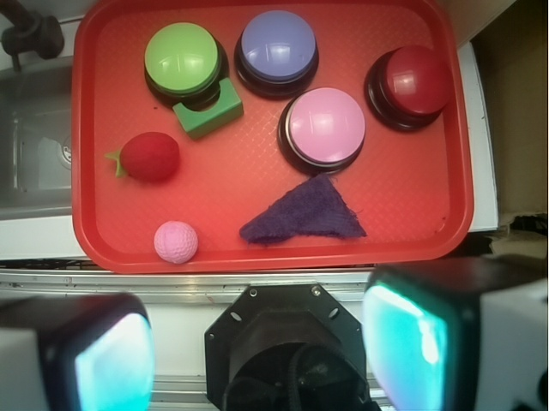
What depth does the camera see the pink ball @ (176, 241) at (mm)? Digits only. 258
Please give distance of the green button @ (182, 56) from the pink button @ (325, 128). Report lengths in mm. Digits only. 151
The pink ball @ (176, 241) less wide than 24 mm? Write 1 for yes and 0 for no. 0
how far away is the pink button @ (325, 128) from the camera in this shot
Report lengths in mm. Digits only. 264
